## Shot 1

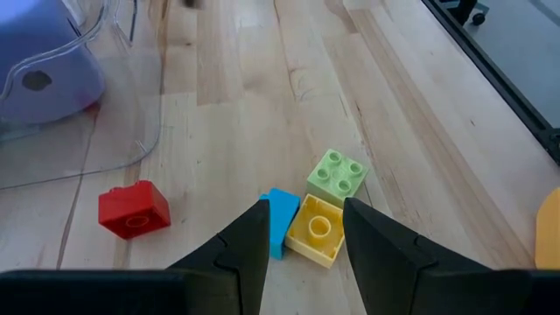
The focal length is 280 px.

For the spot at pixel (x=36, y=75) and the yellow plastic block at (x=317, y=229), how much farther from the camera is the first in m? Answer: 0.033 m.
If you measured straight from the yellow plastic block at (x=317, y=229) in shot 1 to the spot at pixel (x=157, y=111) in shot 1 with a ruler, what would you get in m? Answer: 0.176 m.
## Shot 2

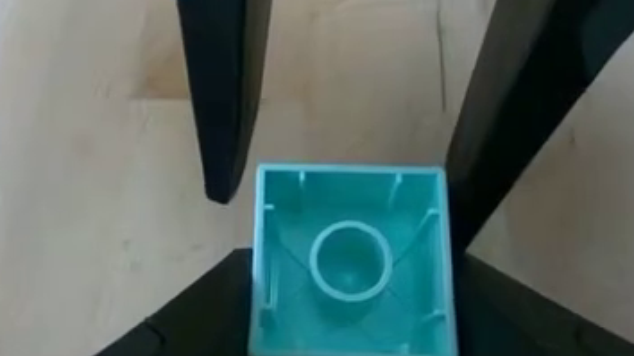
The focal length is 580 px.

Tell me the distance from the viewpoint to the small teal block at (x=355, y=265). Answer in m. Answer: 0.094 m.
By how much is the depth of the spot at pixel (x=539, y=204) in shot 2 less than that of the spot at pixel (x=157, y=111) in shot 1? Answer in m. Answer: 0.117 m.
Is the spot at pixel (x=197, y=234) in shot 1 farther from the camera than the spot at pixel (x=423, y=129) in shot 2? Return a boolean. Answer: True
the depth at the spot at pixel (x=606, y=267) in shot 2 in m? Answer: 0.128 m.
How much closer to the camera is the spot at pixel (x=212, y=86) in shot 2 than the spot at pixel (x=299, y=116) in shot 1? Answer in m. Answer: 0.152 m.
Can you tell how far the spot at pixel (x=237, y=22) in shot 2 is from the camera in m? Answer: 0.089 m.
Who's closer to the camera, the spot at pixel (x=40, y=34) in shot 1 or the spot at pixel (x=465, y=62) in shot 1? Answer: The spot at pixel (x=40, y=34) in shot 1.
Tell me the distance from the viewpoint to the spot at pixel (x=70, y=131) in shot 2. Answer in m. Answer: 0.139 m.
